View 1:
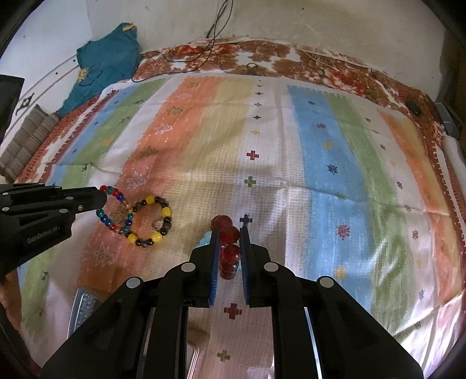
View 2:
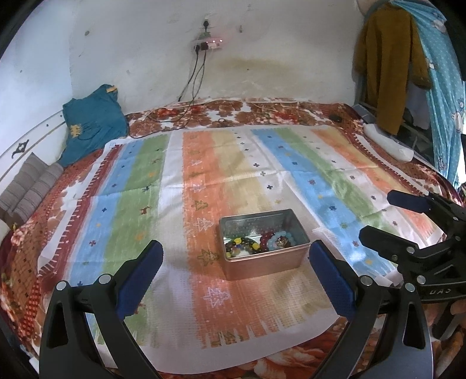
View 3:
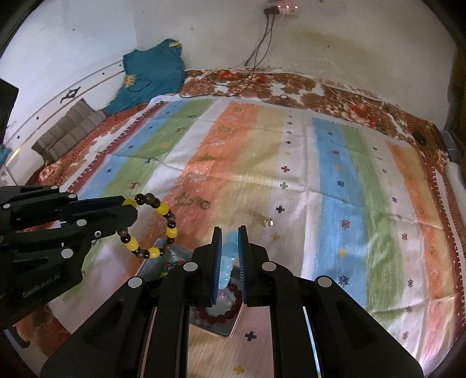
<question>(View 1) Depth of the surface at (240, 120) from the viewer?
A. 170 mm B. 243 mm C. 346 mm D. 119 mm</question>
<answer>C</answer>
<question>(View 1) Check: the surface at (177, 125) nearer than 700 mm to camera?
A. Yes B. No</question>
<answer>A</answer>
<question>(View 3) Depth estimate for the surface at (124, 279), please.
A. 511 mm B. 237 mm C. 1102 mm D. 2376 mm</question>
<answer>B</answer>
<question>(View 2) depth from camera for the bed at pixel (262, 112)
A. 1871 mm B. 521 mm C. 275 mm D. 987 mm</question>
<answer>D</answer>
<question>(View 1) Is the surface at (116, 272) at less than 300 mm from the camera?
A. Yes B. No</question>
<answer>A</answer>
